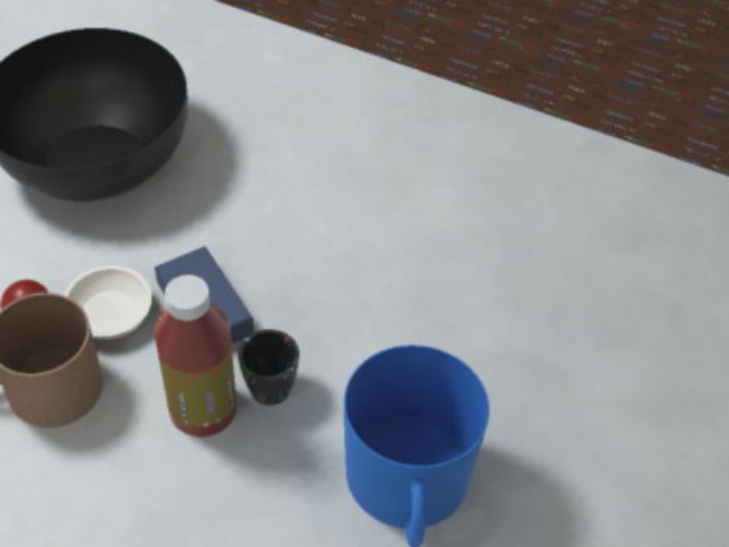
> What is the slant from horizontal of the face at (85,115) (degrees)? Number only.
34
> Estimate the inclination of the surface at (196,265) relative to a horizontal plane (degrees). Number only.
0
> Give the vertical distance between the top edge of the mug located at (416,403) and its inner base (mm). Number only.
90
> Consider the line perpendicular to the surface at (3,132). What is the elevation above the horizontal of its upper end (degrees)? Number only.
32
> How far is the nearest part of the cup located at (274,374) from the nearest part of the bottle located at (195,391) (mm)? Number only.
5
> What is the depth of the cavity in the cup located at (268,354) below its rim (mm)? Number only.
39
